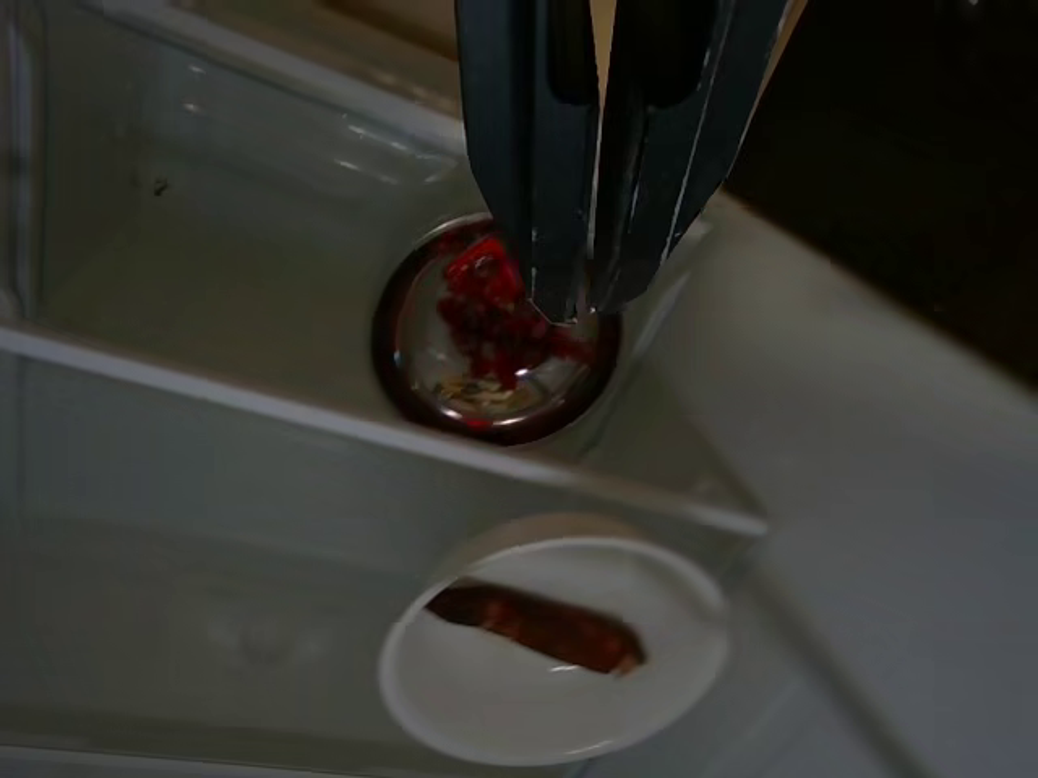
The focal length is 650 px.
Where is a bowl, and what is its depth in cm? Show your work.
Location: (480, 697)
Edges: (380, 663), (725, 614)
Size in pixels = sqrt((725 - 380)**2 + (663 - 614)**2) = 348 px
Actual size ~ 13.8 cm
Distance = focal length * actual size / size in pixels = 650 * 13.8 / 348 = 25.8 cm
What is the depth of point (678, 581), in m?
0.256
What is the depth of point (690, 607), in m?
0.263
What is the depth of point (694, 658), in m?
0.268
